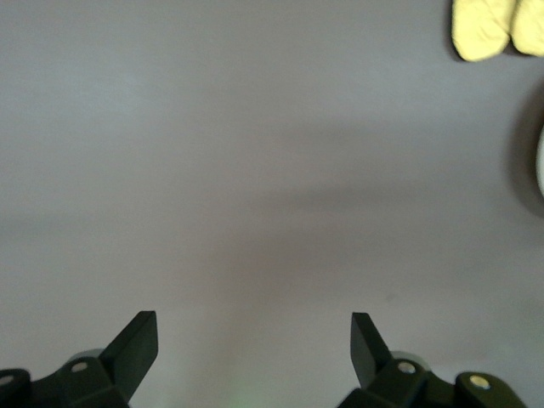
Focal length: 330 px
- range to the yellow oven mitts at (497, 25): 49 cm.
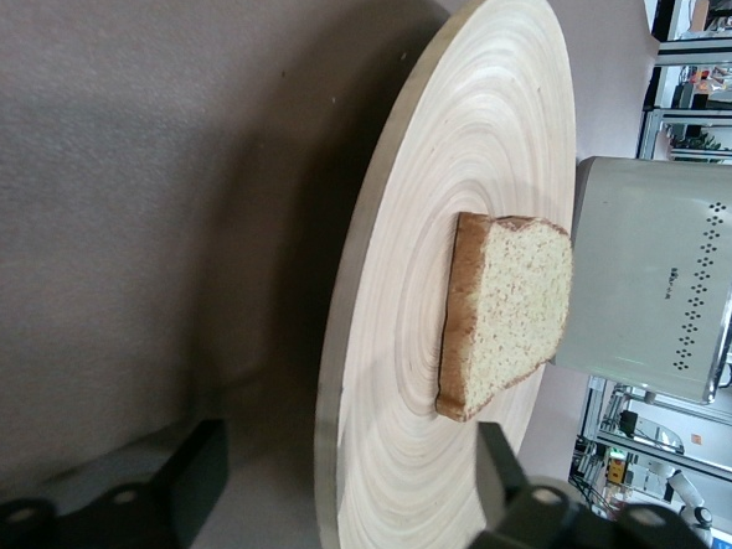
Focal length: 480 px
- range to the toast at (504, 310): 27 cm.
